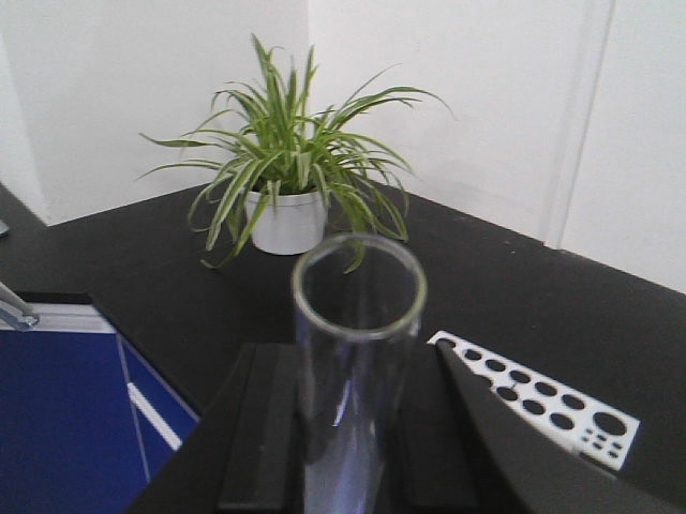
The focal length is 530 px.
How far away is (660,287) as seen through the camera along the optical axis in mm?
913

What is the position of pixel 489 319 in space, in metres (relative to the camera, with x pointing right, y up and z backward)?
(0.229, -0.125, -0.824)

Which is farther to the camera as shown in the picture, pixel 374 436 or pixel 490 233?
pixel 490 233

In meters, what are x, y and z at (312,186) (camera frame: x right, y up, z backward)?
(-0.054, 0.095, -0.939)

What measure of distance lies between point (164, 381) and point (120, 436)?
1.441 feet

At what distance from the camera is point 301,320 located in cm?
8.9

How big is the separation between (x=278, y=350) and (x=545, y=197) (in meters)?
1.002

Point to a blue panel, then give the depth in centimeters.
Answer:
(64,419), 100.5 centimeters

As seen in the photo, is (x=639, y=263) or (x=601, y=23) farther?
(x=639, y=263)

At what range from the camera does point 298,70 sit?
1364 mm

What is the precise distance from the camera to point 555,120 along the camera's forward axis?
963mm

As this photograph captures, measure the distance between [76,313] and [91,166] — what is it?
0.331 meters

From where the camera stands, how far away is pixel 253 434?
0.303 feet

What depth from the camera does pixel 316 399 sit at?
0.304ft

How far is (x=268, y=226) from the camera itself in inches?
37.47

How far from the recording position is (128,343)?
763 mm

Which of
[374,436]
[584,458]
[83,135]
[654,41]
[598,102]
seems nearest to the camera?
[374,436]

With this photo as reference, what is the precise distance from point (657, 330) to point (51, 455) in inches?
43.95
